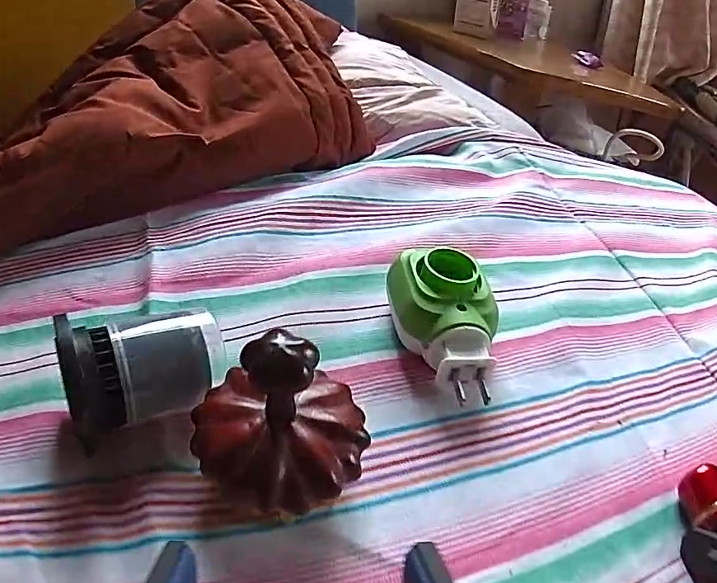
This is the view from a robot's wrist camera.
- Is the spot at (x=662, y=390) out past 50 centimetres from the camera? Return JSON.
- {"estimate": false}
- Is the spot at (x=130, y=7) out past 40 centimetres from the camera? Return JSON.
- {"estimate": true}
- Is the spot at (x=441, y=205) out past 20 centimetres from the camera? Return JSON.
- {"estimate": true}
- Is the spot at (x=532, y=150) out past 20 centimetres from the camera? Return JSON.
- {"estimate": true}
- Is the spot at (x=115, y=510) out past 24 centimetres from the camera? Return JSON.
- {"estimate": false}
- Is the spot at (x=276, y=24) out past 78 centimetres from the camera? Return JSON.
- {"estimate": false}
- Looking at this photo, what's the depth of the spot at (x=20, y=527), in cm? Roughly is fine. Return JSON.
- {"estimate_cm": 15}
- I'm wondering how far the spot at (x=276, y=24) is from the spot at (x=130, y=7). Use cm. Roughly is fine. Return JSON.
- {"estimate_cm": 43}
